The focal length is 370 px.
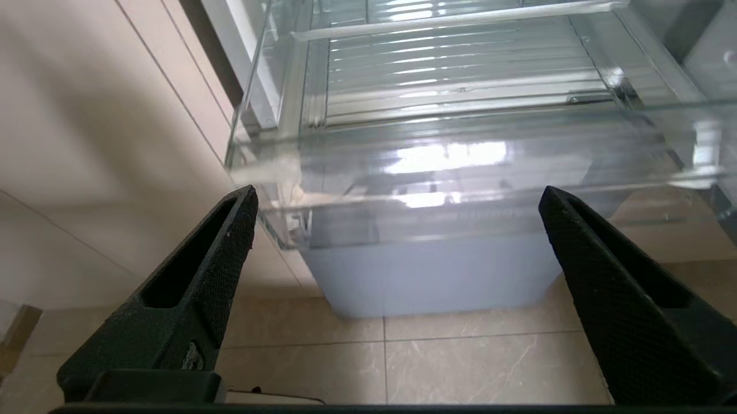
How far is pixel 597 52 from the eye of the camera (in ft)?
1.634

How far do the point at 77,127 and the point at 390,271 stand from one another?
635mm

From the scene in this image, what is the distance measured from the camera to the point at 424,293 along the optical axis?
977 millimetres

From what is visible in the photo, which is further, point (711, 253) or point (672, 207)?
point (711, 253)

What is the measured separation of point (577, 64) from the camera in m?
0.508

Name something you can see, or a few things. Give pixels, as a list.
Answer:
- fridge drawer (460, 190)

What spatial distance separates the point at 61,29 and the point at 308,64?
11.58 inches

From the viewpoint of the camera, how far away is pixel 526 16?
18.80 inches

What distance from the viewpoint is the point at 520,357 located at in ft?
3.567

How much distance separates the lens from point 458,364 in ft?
3.574

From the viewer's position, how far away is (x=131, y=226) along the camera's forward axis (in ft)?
2.690

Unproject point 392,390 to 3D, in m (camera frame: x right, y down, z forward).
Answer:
(0.063, 0.530, 1.066)

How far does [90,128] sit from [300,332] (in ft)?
2.717

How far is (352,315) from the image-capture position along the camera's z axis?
1.123m

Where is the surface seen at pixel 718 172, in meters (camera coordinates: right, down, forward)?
(0.337, -0.033, 0.357)

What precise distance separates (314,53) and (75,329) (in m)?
1.339

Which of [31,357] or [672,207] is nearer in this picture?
[672,207]

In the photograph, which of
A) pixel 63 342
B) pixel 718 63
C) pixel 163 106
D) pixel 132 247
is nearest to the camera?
pixel 718 63
